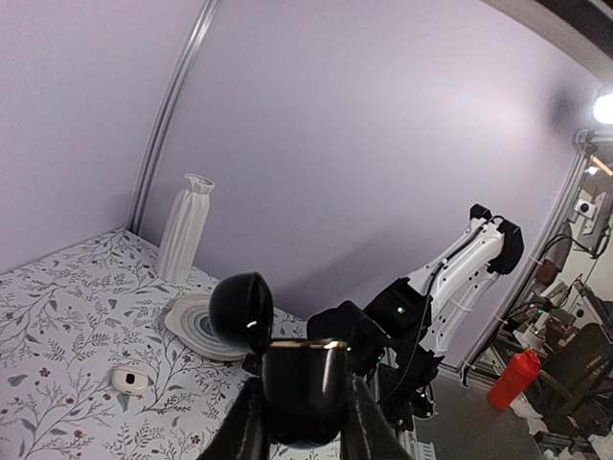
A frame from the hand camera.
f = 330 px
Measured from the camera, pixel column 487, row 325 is 77 cm away.
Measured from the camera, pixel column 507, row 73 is 62 cm away.
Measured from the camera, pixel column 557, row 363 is 125 cm away.
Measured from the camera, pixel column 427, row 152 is 70 cm away.
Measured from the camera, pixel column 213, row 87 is 75 cm away.
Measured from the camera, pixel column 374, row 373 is 66 cm away.
